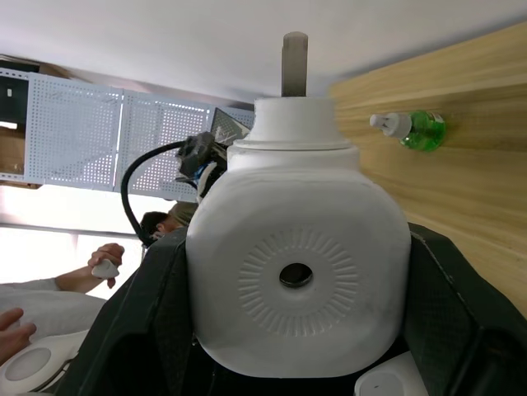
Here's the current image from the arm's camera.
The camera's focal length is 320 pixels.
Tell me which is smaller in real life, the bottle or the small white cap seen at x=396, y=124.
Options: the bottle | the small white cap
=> the small white cap
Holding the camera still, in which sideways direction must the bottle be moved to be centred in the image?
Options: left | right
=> left
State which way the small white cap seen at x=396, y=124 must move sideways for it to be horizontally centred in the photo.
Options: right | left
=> left
